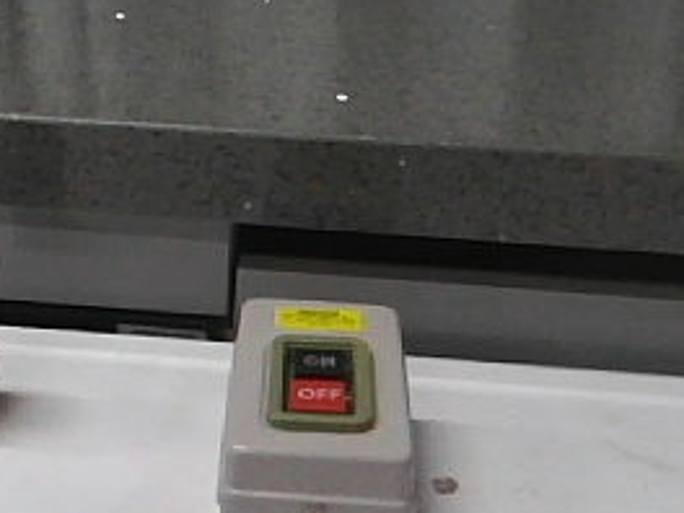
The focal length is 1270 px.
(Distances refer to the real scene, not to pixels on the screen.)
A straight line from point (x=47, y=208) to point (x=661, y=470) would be 9.9 in long.
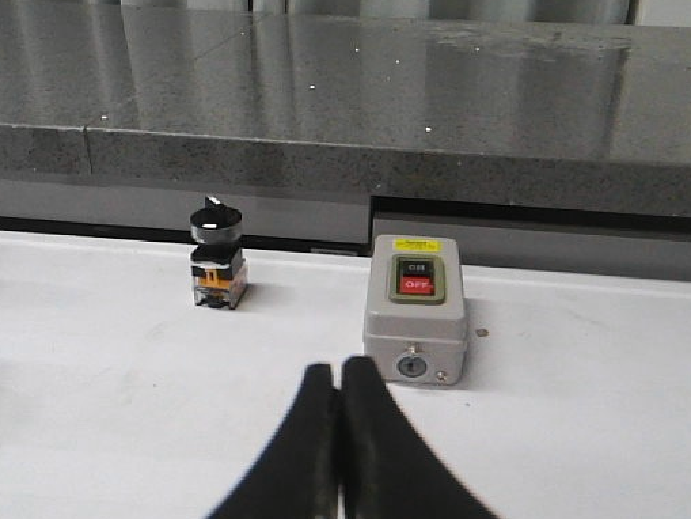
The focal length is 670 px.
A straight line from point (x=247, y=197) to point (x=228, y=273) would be 3.8 in long.
